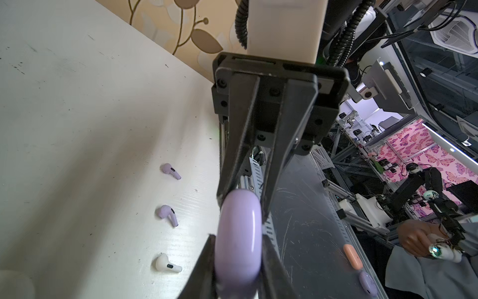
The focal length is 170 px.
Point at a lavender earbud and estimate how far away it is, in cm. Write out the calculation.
Position in the image: (166, 211)
Endpoints: (159, 208), (176, 219)
Apparent span = √((176 − 159)² + (219 − 208)²) = 20 px
Actual span ≈ 2.6 cm
Depth = focal length × actual span / apparent span = 170 × 2.6 / 20 = 22.1 cm
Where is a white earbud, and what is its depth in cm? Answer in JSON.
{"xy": [163, 265], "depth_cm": 19.1}
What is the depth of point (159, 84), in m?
0.39
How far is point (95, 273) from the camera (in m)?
0.16
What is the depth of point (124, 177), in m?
0.23
